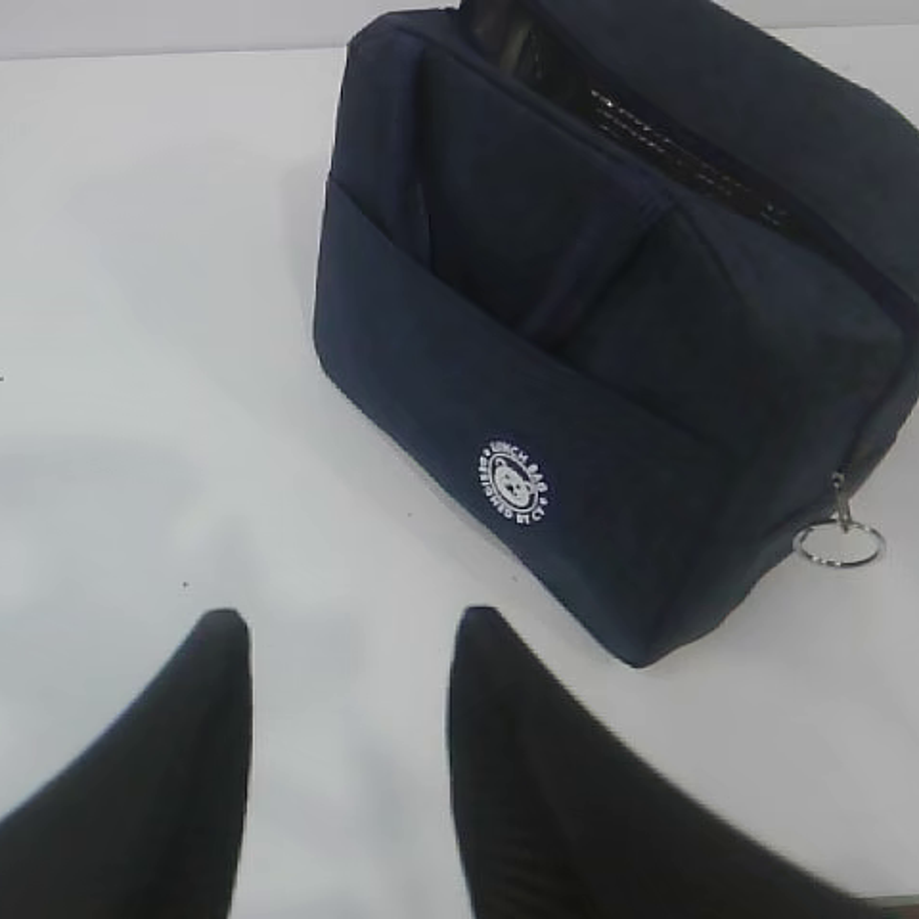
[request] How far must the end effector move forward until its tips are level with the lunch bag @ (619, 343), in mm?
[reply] 196 mm
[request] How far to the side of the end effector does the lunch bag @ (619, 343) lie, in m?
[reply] right 0.090 m
